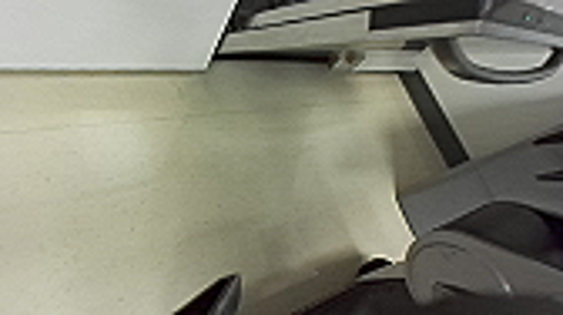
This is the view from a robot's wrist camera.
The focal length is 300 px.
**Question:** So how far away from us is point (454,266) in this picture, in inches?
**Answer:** 14.2 inches

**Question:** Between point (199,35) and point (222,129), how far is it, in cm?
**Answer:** 28.7 centimeters

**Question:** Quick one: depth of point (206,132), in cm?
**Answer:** 91.0 centimeters

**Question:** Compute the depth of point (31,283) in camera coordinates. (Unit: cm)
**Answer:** 60.2 centimeters

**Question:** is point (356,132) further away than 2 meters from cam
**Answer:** no

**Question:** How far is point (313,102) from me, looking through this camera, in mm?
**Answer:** 1198 millimeters

